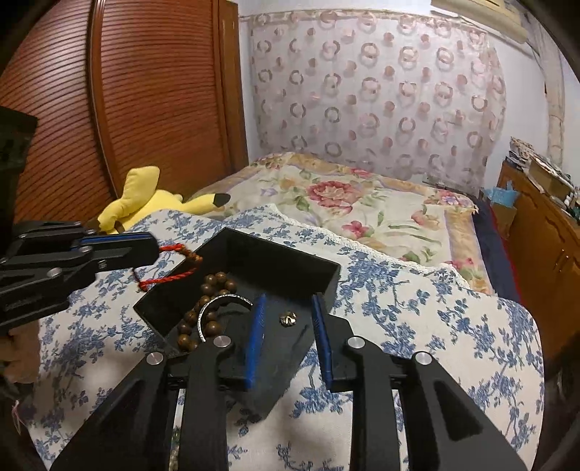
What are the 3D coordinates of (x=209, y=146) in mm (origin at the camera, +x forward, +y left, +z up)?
(1080, 432, 535)

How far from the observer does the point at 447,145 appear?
1.367m

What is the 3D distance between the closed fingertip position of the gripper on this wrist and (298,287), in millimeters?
84

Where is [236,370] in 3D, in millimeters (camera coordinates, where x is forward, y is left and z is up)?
(67, 18, -43)

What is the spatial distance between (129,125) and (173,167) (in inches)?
12.76

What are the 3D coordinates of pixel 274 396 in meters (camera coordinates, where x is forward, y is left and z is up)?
(0.131, 0.010, -0.107)

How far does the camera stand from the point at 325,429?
122 mm

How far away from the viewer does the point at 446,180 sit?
1.530 m

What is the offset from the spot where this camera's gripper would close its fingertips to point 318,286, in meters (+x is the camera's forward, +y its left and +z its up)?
(0.069, -0.025, -0.001)

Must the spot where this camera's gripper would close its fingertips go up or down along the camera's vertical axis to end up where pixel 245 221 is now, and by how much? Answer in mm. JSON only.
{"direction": "up", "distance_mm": 109}

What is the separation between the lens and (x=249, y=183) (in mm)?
1048

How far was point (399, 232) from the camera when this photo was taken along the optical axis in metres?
0.776

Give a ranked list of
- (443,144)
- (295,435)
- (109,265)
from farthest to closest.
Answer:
(443,144) → (295,435) → (109,265)

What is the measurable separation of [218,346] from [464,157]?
2.100 meters

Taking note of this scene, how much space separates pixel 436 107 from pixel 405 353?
6.335 feet

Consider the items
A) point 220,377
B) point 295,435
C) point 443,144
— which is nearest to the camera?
point 220,377

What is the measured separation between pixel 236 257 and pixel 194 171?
3.274 ft

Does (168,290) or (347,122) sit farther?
(347,122)

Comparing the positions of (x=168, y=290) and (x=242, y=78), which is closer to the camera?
(x=168, y=290)

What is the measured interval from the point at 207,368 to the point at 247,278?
181 mm

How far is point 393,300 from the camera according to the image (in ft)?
0.697

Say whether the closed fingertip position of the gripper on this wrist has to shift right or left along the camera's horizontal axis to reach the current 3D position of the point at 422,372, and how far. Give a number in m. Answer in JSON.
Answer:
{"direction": "right", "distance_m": 0.045}

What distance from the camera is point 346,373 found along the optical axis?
0.219 ft

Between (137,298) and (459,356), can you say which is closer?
(459,356)

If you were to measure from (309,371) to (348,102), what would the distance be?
196.4 centimetres

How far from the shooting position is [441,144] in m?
1.390

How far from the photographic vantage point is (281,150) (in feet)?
6.849
